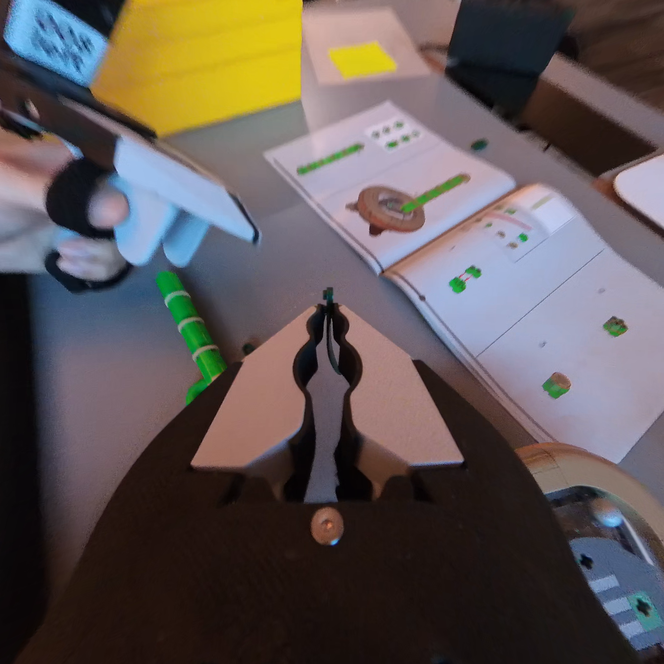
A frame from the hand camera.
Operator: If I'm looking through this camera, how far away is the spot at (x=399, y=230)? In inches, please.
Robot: 9.6 in
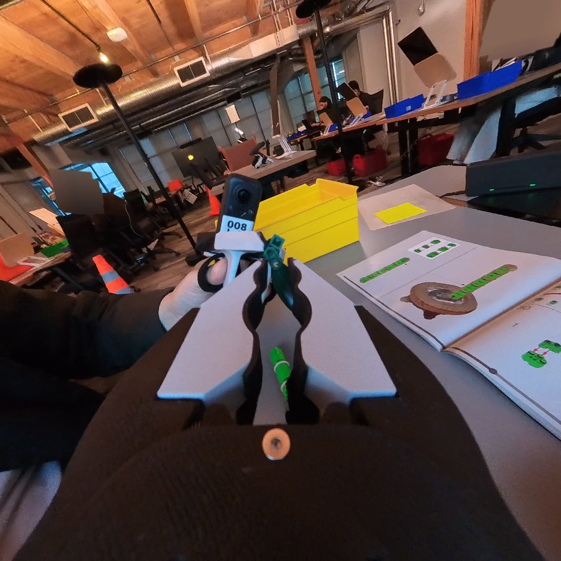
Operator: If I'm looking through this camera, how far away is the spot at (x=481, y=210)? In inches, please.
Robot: 15.8 in
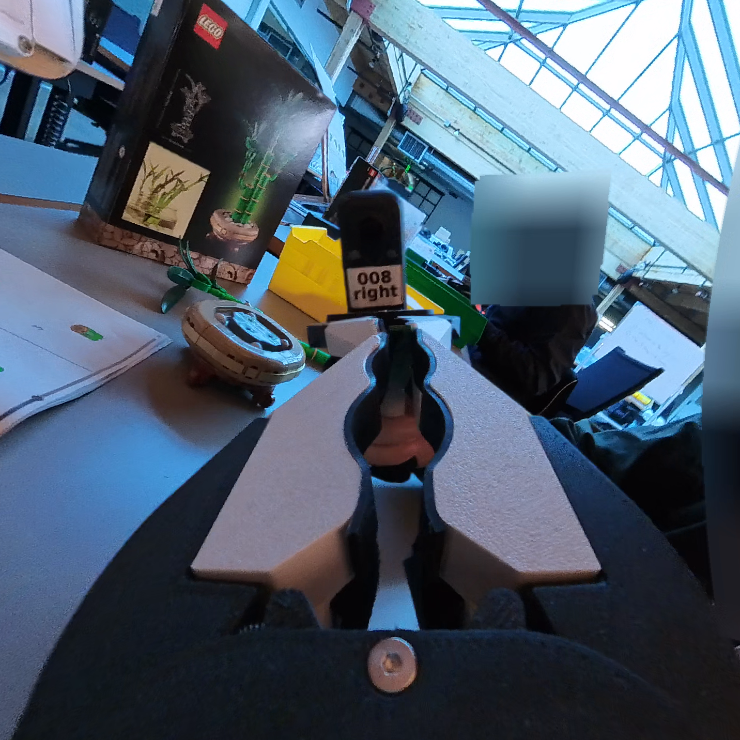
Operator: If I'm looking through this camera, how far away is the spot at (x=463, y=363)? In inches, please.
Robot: 4.4 in
